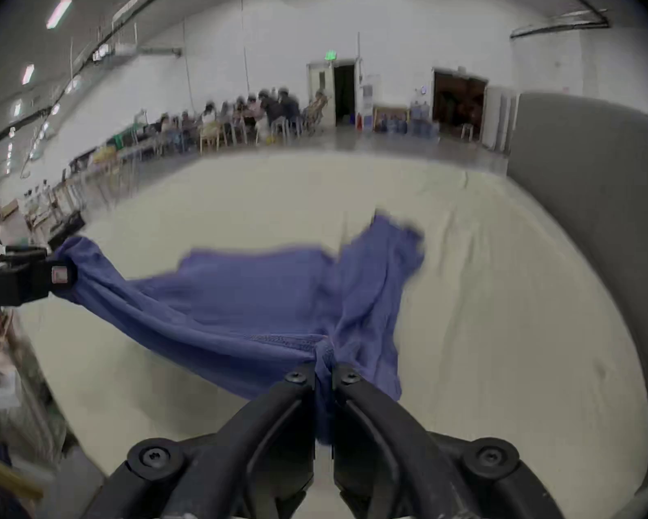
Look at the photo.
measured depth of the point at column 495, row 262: 410 millimeters
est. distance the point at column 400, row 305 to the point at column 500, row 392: 198 millimeters
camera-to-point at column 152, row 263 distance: 452 millimeters
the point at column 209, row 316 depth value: 294 millimeters
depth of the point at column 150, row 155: 5545 millimeters
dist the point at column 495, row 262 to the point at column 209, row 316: 549 millimeters
